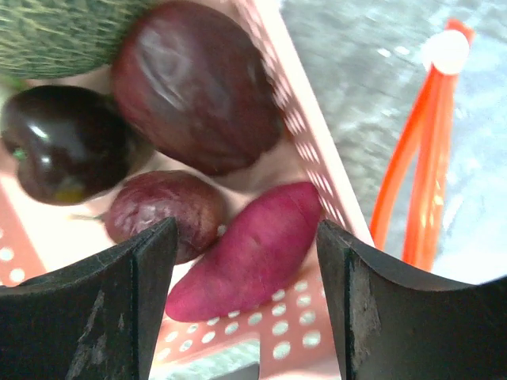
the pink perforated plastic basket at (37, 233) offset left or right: 6 inches left
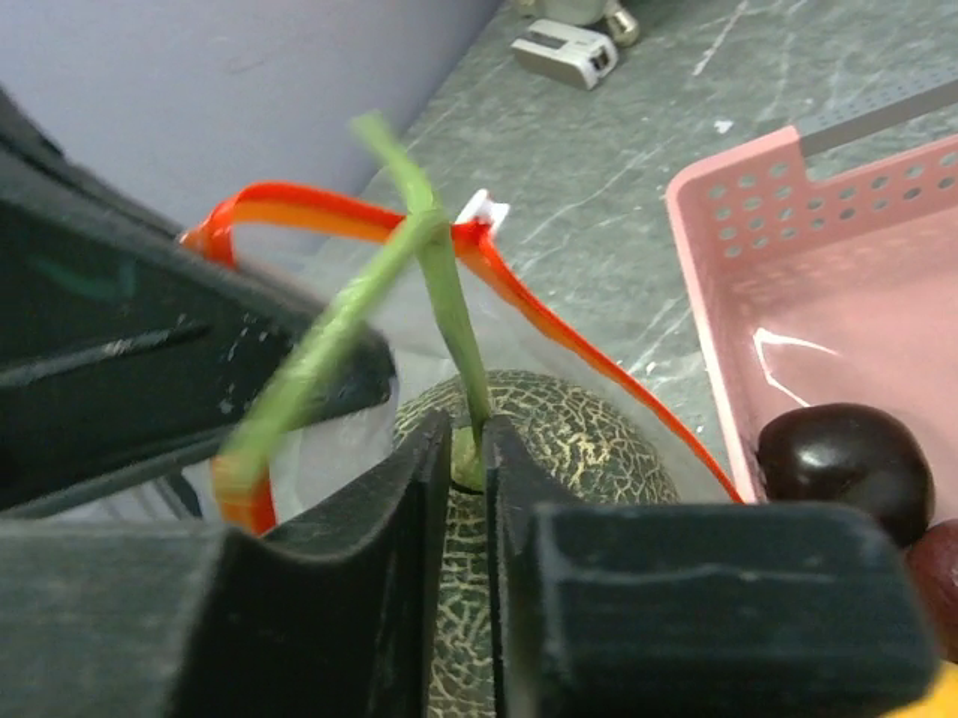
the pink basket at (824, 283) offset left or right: 7 inches right
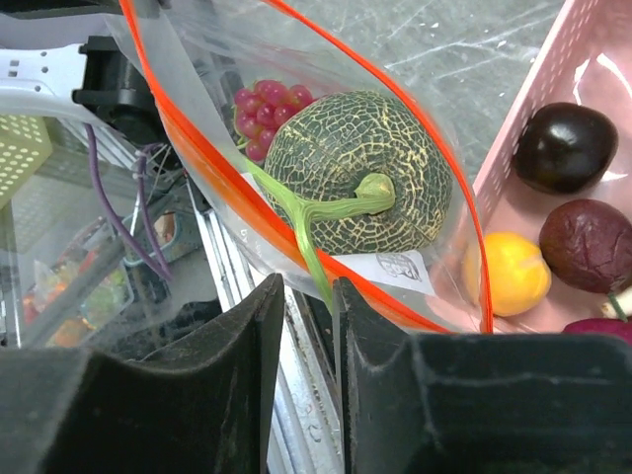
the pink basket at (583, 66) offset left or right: 8 inches right
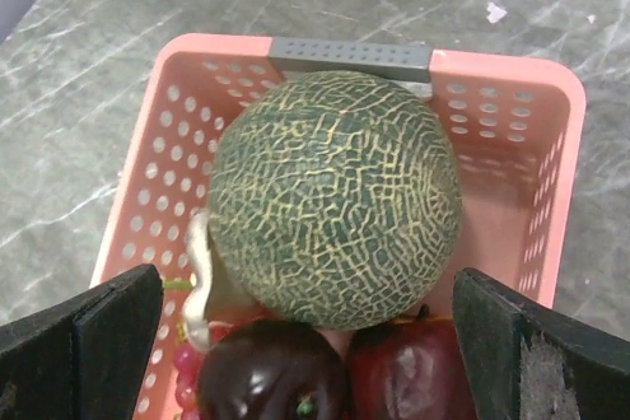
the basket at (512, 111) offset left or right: 4 inches right
